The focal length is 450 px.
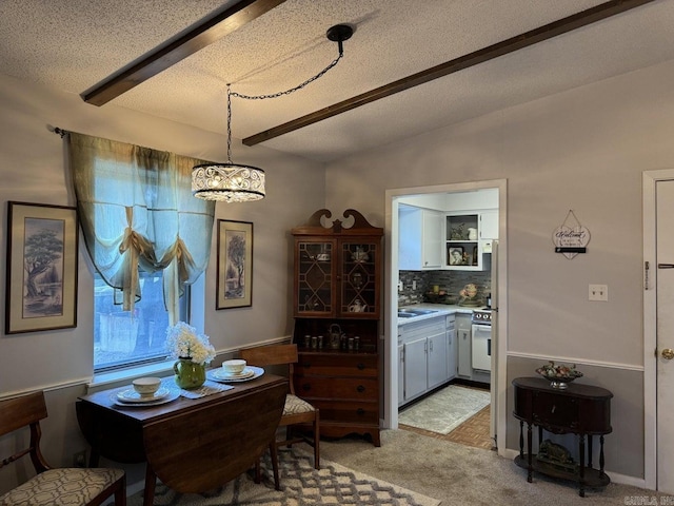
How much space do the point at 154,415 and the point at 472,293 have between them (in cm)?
432

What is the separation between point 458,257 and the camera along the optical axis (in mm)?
5566

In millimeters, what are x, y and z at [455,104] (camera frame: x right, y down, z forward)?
(844, -1054, 3213)

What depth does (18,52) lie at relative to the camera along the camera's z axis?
2031mm

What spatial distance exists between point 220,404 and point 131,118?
5.84 ft

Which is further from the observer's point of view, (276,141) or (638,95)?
(276,141)

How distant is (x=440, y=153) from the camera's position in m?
3.65

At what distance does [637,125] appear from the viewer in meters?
2.90

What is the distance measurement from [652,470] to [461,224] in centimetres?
329

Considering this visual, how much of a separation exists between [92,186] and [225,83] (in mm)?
937

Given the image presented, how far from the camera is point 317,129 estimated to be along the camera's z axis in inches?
133

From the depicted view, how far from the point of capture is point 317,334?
388 cm

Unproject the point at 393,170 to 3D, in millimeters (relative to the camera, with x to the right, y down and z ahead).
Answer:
(483, -708, 3865)

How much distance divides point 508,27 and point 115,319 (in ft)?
9.12

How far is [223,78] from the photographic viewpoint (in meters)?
2.48

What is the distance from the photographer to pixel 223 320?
130 inches

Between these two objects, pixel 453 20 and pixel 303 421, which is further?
pixel 303 421

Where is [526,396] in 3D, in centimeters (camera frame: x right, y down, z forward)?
(124, 94, 295)

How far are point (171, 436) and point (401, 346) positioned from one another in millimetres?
2494

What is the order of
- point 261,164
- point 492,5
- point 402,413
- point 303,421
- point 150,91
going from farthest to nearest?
point 402,413, point 261,164, point 303,421, point 150,91, point 492,5

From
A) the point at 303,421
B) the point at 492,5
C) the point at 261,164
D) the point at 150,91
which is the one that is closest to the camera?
the point at 492,5

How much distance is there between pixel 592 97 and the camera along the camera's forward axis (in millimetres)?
3049

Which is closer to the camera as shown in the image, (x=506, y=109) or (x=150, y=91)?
(x=150, y=91)
